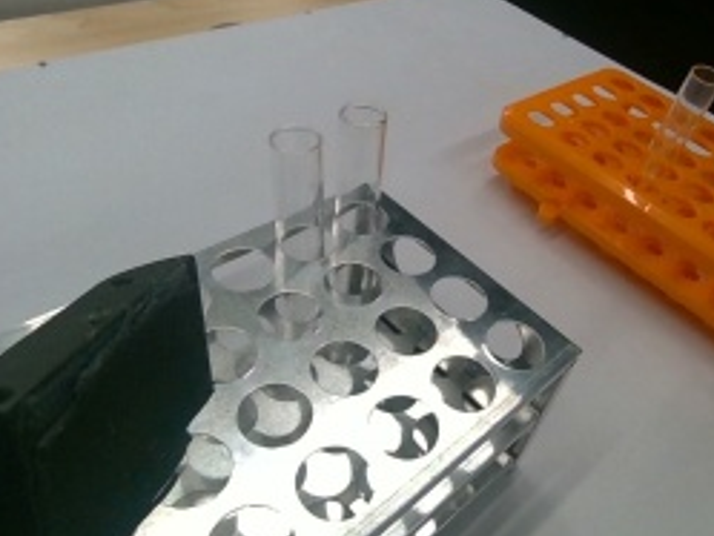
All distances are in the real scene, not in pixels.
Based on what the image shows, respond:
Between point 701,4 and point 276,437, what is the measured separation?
112.5 cm

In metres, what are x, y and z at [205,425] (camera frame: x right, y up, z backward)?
(-0.036, -0.038, -0.158)

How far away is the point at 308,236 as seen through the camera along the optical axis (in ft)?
0.684

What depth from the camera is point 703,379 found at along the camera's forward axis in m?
0.278

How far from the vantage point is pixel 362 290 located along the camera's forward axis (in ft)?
0.648

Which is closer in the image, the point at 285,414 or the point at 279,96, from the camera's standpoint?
the point at 285,414

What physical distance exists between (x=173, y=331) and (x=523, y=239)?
279 millimetres

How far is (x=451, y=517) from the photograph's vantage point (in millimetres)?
210

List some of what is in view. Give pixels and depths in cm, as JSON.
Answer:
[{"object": "metal rack", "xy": [365, 396], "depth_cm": 16.8}]

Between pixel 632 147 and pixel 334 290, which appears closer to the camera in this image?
pixel 334 290

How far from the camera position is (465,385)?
0.581 ft

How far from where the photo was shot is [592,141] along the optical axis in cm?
32.6

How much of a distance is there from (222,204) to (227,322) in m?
0.160

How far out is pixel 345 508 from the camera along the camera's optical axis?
0.147 meters

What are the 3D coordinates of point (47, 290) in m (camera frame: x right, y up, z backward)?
(-0.127, -0.010, -0.279)

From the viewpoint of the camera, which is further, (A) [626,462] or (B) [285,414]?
(A) [626,462]

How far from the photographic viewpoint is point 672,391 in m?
0.270

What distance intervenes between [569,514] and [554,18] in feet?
4.001
